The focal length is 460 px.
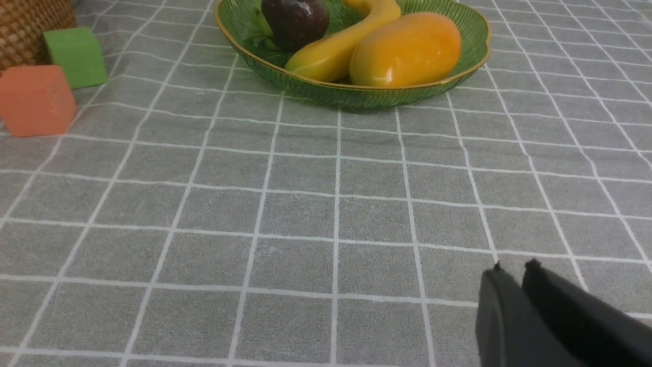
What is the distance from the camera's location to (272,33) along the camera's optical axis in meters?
0.421

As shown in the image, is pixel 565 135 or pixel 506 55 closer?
pixel 565 135

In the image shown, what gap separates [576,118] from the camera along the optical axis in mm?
400

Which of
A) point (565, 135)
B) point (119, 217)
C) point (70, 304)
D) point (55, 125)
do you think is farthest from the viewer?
point (565, 135)

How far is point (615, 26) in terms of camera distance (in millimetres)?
559

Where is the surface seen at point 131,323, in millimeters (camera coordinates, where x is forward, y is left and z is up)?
(231, 102, -65)

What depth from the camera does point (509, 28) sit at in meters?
0.533

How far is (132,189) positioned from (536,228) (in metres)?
0.261

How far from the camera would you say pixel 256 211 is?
0.293 metres

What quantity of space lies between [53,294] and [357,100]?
0.235 m

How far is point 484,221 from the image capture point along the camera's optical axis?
299 millimetres

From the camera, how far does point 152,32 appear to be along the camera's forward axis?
17.97 inches

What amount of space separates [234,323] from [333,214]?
0.095 m

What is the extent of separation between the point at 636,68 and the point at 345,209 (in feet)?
1.255

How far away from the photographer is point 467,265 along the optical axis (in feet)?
0.893

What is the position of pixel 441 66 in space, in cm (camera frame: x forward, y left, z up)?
(37.6, -8.6, 10.2)

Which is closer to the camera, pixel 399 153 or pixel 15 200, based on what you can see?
pixel 15 200

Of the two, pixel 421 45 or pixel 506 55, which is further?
pixel 506 55

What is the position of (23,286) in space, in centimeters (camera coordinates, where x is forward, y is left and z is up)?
(24.1, 16.3, -4.9)

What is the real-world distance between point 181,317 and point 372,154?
177 mm

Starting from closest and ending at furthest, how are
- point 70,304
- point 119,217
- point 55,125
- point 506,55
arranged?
point 70,304
point 119,217
point 55,125
point 506,55

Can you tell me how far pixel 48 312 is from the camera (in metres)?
0.232

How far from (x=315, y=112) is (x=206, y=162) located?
103 millimetres
